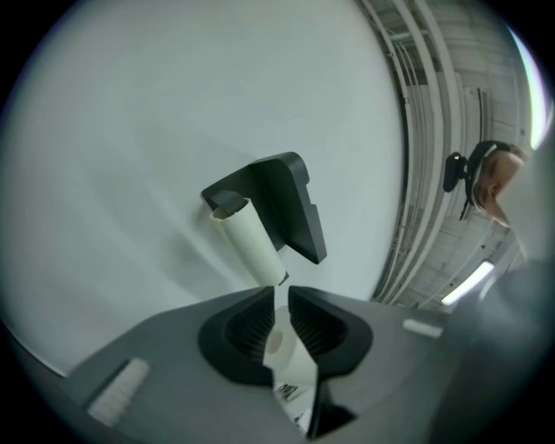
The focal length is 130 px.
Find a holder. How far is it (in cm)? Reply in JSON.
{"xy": [282, 204], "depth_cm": 17.6}
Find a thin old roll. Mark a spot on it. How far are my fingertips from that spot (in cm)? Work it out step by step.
Where the fingertips would meet: at (288, 281), depth ≈ 11.0 cm
Thin old roll: at (251, 241), depth ≈ 11.1 cm
Ahead = object depth - fingertip depth = 11.1 - 11.0 = 0.1 cm
Right of the fingertips ≈ -3.2 cm
Down from the fingertips ≈ -3.6 cm
Distance = √(ahead² + right² + down²) = √(0.1² + (-3.2)² + (-3.6)²) = 4.8 cm
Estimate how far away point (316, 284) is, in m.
0.377
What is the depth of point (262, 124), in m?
0.165
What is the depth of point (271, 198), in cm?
19.2
